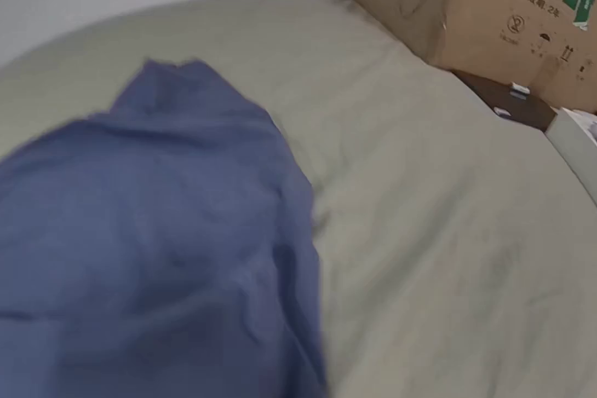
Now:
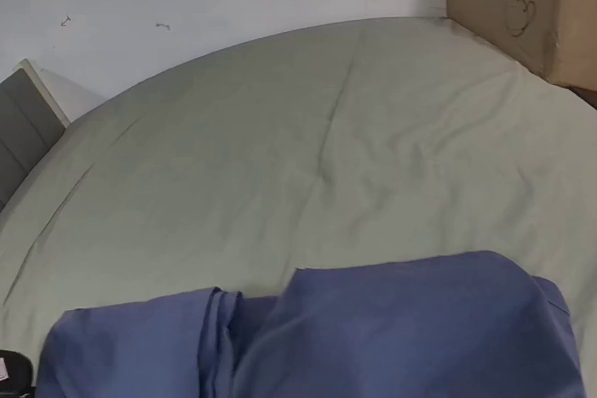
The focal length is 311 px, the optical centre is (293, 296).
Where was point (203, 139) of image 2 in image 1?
[50, 117]
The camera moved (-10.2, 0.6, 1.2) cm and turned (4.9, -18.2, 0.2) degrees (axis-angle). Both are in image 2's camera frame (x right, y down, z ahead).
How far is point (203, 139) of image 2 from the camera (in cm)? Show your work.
Same point in image 1: (50, 117)
Lens distortion: too large to triangulate
Depth by eye ≈ 41.5 cm
